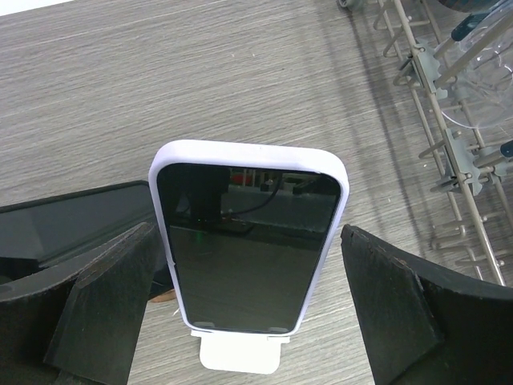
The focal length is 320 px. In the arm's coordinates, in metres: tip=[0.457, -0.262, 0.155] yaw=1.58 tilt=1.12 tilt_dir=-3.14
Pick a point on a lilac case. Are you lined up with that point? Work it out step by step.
Lilac case: pixel (250, 245)
Spot straight below the gripper: (250, 232)
Offset right in the image ≈ 0.000 m
Offset up in the image ≈ -0.006 m
Image right, in the arm's axes = (cos(yaw), sin(yaw)) = (cos(1.58), sin(1.58)) = (-0.009, 1.000)
Image up, in the arm's axes = (-sin(yaw), cos(yaw)) = (-1.000, -0.009)
Move = offset right * image right + offset up * image up = 0.000 * (-0.009, 1.000) + (-0.006) * (-1.000, -0.009) = (0.006, 0.000) m
Goal = tip + move = (0.457, -0.262) + (0.006, 0.000) = (0.463, -0.262) m
Length of the move = sqrt(0.006^2 + 0.000^2) = 0.006 m
Lined up (within 0.02 m)? 0.006 < 0.02, so yes
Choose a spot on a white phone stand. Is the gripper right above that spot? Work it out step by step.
White phone stand: pixel (239, 355)
Spot straight below the gripper: (250, 232)
Offset right in the image ≈ -0.011 m
Offset up in the image ≈ -0.084 m
Image right, in the arm's axes = (cos(yaw), sin(yaw)) = (cos(1.58), sin(1.58)) = (-0.009, 1.000)
Image up, in the arm's axes = (-sin(yaw), cos(yaw)) = (-1.000, -0.009)
Move = offset right * image right + offset up * image up = -0.011 * (-0.009, 1.000) + (-0.084) * (-1.000, -0.009) = (0.084, -0.010) m
Goal = tip + move = (0.457, -0.262) + (0.084, -0.010) = (0.541, -0.272) m
Length of the move = sqrt(0.084^2 + (-0.010)^2) = 0.085 m
Lined up (within 0.02 m)? 0.085 >= 0.02, so no
